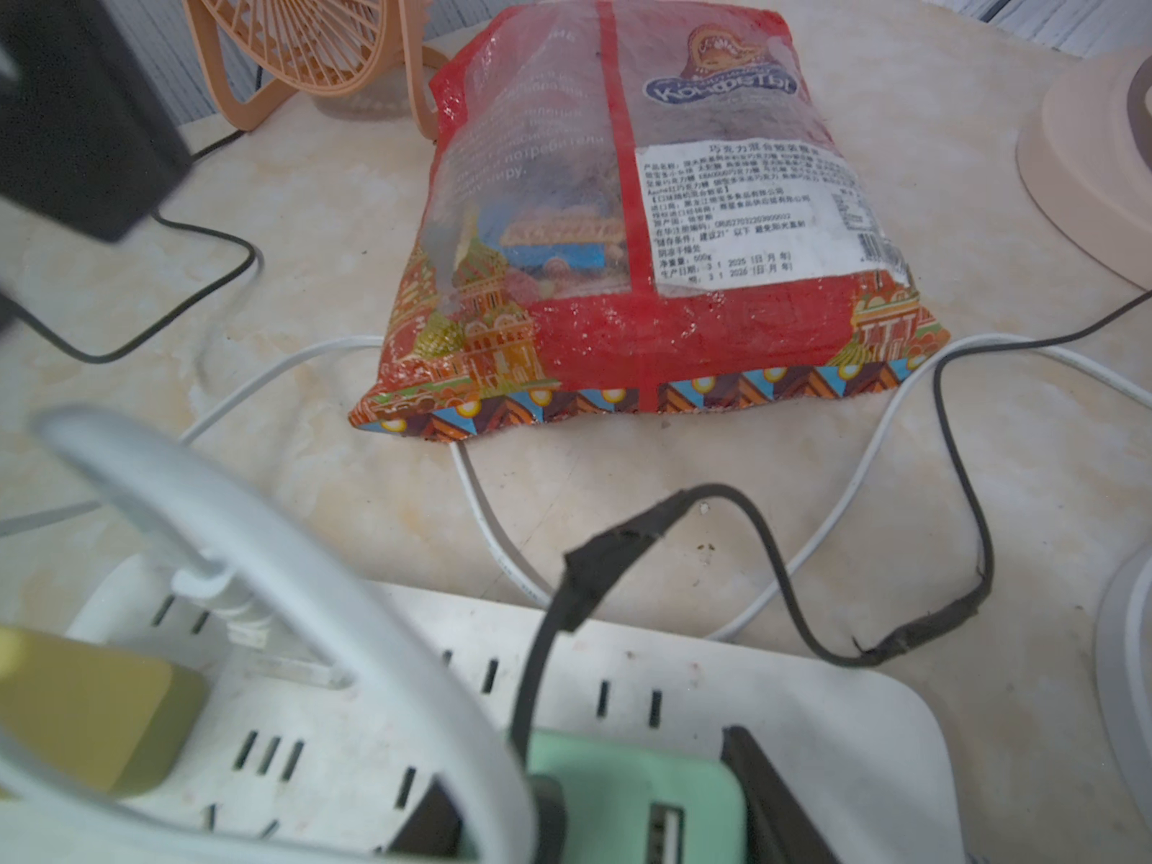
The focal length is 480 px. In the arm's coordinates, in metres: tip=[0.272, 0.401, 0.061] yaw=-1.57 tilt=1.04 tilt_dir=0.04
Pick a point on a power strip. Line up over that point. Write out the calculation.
Power strip: at (297, 763)
Where the gripper would land: (616, 734)
Error right in the picture ≈ -0.069 m
Error up in the picture ≈ -0.006 m
Picture right, in the arm's axes = (cos(yaw), sin(yaw)) = (cos(-1.57), sin(-1.57)) = (0.001, -1.000)
Picture up, in the arm's axes = (-sin(yaw), cos(yaw)) = (1.000, 0.001)
Move = error right * picture right + error up * picture up = -0.069 * (0.001, -1.000) + (-0.006) * (1.000, 0.001) = (-0.006, 0.069) m
Target = tip + move = (0.272, 0.401) + (-0.006, 0.069) = (0.266, 0.470) m
Distance to move = sqrt((-0.006)^2 + 0.069^2) = 0.069 m
Lined up before moving (within 0.02 m)? 0.069 >= 0.02, so no
